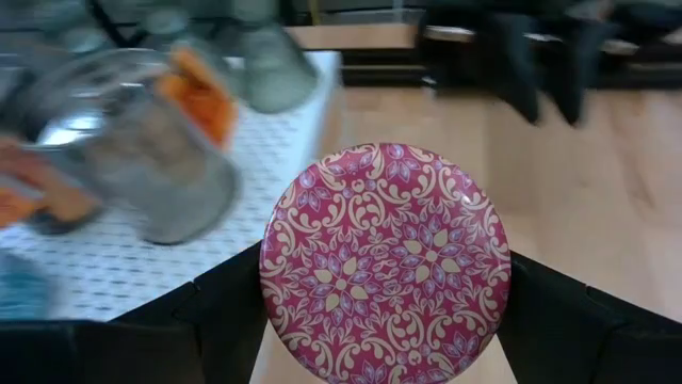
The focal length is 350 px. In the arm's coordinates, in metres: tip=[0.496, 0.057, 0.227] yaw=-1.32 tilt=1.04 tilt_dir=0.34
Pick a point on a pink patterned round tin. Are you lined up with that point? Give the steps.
Pink patterned round tin: at (386, 261)
Going straight down, the gripper lands at: (376, 256)
Error right in the picture ~ 0.004 m
Error up in the picture ~ -0.014 m
Picture right, in the arm's axes = (cos(yaw), sin(yaw)) = (cos(-1.32), sin(-1.32)) = (0.248, -0.969)
Picture up, in the arm's axes = (-sin(yaw), cos(yaw)) = (0.969, 0.248)
Move = error right * picture right + error up * picture up = 0.004 * (0.248, -0.969) + (-0.014) * (0.969, 0.248) = (-0.013, -0.007) m
Goal = tip + move = (0.496, 0.057) + (-0.013, -0.007) = (0.483, 0.050) m
Distance to move = sqrt((-0.013)**2 + (-0.007)**2) = 0.015 m
Lined up (within 0.02 m)? 0.015 < 0.02, so yes
